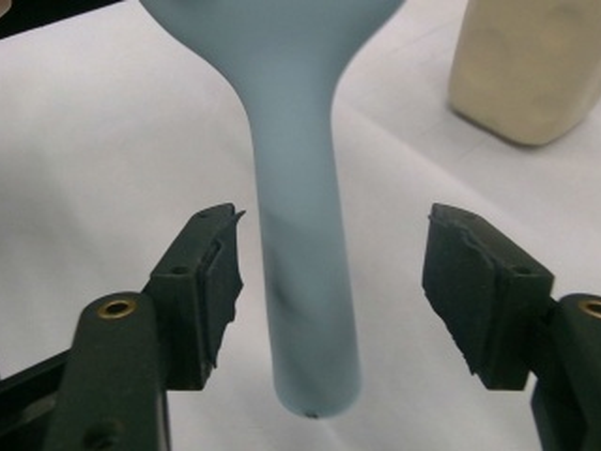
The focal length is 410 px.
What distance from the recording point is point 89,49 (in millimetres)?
371

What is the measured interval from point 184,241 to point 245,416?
11.6cm

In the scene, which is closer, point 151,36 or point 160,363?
point 160,363

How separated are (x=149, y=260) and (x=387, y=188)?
0.473ft

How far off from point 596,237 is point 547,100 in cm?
8.0

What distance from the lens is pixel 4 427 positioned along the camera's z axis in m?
0.061

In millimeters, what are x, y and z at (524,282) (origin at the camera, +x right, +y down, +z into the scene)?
(41, 10, 73)

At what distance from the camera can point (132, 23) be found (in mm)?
399

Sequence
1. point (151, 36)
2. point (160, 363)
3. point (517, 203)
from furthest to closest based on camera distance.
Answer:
point (151, 36), point (517, 203), point (160, 363)

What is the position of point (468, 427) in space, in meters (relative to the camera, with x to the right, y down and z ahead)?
(0.068, 0.082, 0.164)

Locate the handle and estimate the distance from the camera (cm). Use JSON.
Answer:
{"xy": [307, 273], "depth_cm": 12.2}

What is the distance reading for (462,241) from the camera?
8.9cm

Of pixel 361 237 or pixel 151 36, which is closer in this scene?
pixel 361 237

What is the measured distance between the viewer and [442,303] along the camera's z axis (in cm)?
9.9

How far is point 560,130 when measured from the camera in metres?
0.250

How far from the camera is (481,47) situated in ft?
0.781

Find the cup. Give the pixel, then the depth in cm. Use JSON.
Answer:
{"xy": [539, 64], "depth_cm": 21.6}

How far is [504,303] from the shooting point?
0.075 meters

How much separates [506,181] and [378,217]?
0.083 metres
